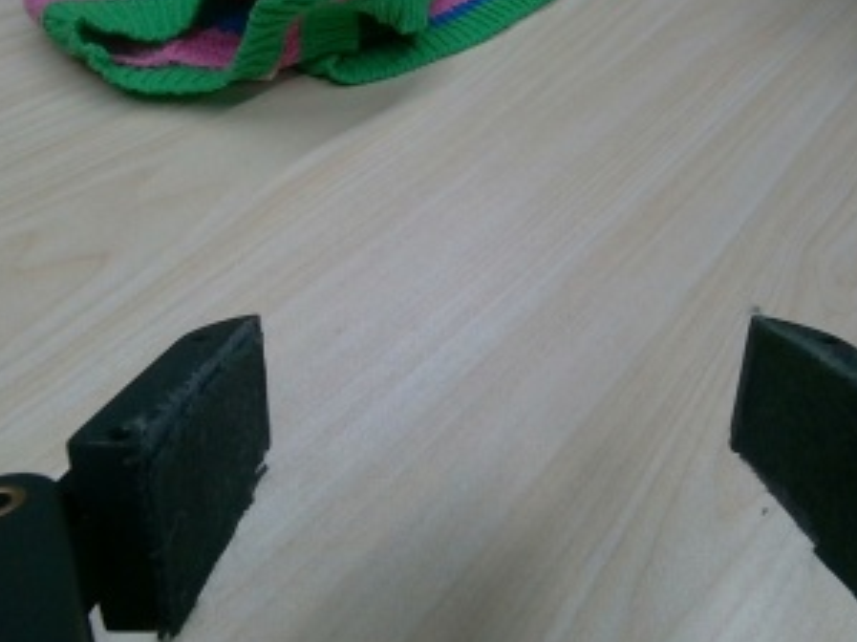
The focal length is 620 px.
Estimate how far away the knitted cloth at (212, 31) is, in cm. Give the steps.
Real size ≈ 16.8 cm
Opposite edges: (47, 31), (497, 31)
Size in pixels = 497 − 47 = 450 px
Distance from the camera = focal length × real size / size in pixels = 620 × 16.8 / 450 = 23.1 cm
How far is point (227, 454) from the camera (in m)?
0.082
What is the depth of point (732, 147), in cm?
23.2
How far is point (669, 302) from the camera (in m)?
0.185
